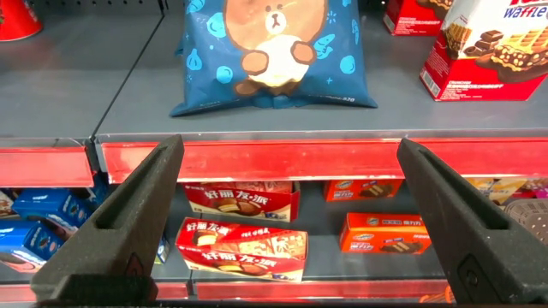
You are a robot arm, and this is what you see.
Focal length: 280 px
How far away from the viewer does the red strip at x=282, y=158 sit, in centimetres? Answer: Somewhere near 26.9 cm.
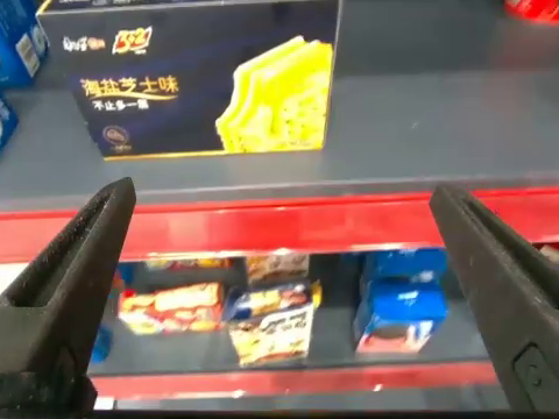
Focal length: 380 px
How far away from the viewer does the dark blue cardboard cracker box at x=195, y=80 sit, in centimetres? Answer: Somewhere near 23.1 cm.
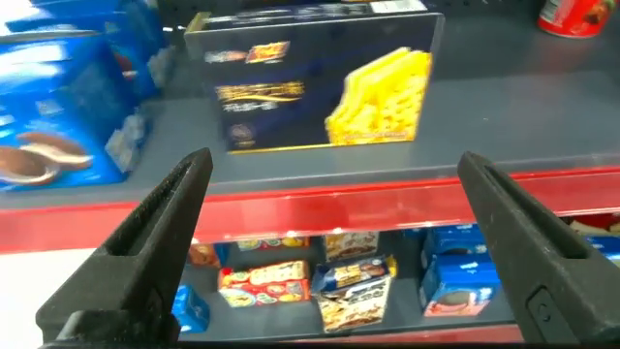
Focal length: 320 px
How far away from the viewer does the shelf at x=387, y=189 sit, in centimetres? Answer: Somewhere near 25.2 cm.
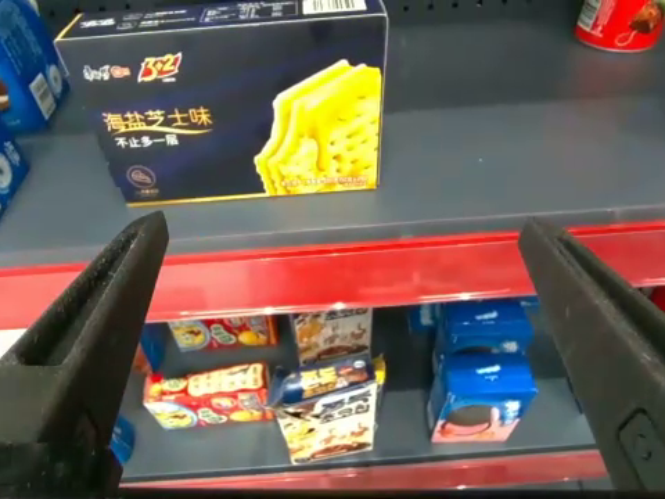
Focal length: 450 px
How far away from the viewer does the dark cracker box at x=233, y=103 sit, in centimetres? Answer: Somewhere near 24.3 cm.
